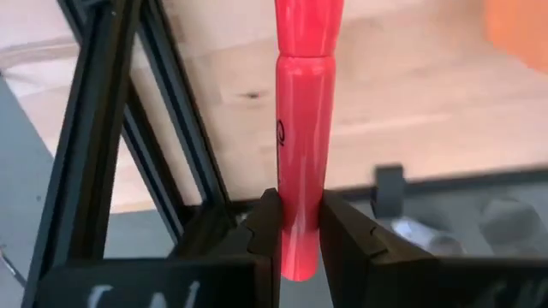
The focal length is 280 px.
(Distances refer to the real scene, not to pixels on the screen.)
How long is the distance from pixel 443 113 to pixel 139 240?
36.8 centimetres

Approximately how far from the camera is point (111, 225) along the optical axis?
348mm

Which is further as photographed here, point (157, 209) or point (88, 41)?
point (157, 209)

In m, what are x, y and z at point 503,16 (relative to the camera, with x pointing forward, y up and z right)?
(0.190, 0.097, 0.158)

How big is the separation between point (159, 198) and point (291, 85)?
0.258 metres

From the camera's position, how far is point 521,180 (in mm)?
249

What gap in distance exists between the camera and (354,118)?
0.802ft

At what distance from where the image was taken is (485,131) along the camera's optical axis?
0.769 ft

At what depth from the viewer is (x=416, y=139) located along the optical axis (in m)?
0.246

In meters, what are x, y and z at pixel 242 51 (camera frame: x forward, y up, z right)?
(0.231, 0.088, -0.028)

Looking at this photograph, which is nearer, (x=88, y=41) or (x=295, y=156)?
(x=295, y=156)

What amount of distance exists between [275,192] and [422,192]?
0.218 metres

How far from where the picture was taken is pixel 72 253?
0.123 m

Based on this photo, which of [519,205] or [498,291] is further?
[519,205]

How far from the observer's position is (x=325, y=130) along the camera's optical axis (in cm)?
8.3

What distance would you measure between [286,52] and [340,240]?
0.053 metres

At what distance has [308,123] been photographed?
0.260ft
